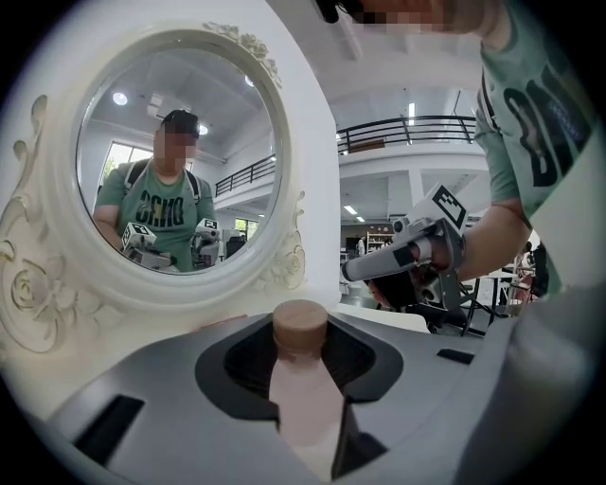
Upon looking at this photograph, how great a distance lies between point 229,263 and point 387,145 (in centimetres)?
374.2

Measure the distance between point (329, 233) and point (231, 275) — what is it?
0.611m

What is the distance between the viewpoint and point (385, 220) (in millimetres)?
5617

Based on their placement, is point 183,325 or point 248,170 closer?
point 183,325

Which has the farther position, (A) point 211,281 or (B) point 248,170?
(B) point 248,170

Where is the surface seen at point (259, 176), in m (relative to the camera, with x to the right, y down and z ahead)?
(-1.309, -2.047, 4.143)

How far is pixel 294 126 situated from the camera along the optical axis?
1.346 ft

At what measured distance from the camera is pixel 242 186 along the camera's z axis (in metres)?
4.549

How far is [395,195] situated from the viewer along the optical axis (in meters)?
3.646

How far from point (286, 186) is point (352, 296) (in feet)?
9.597

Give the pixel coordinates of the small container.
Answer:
(305,393)

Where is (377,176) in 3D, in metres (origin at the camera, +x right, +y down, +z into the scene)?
(1.548, -1.351, 2.601)

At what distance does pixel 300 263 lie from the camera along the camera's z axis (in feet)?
1.475

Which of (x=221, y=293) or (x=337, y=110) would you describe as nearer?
(x=221, y=293)

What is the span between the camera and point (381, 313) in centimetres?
45.9

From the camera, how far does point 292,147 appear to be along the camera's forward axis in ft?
1.300

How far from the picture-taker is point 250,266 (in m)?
0.281

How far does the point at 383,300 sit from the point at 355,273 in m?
0.077
